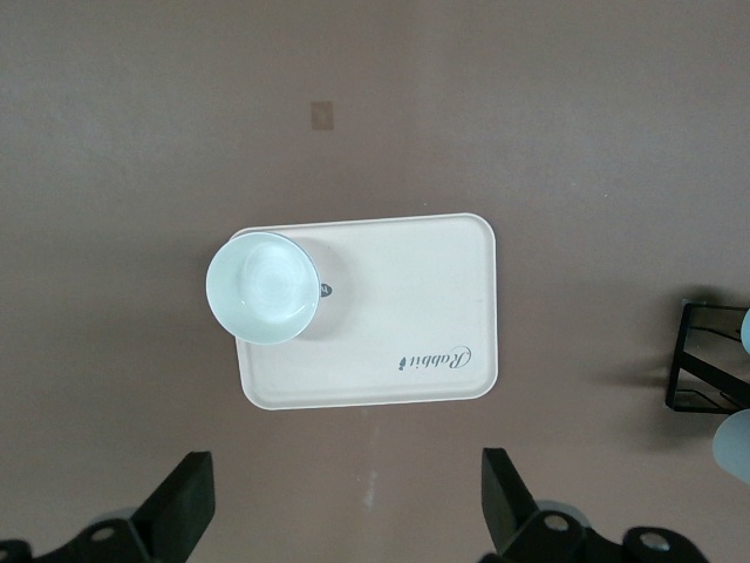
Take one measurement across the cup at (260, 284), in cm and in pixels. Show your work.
True size ≈ 12.2 cm
Opposite edges: (222, 246), (304, 329)
Apparent size = √((304 - 222)² + (329 - 246)²) = 117 px
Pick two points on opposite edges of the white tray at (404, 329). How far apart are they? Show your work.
True size ≈ 22.1 cm
Opposite edges: (360, 221), (373, 404)
Apparent size = √((373 - 360)² + (404 - 221)²) = 183 px
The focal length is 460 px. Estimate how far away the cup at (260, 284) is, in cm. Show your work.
Depth = focal length × true size / apparent size = 460 × 12.2 / 117 = 48.0 cm
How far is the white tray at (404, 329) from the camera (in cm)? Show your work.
Depth = focal length × true size / apparent size = 460 × 22.1 / 183 = 55.6 cm
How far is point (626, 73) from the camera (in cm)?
48.3
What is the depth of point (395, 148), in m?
0.50
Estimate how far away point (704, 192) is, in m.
0.51
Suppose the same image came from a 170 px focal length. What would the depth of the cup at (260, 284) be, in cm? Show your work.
Depth = focal length × true size / apparent size = 170 × 12.2 / 117 = 17.7 cm
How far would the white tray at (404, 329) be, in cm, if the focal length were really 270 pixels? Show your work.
Depth = focal length × true size / apparent size = 270 × 22.1 / 183 = 32.6 cm
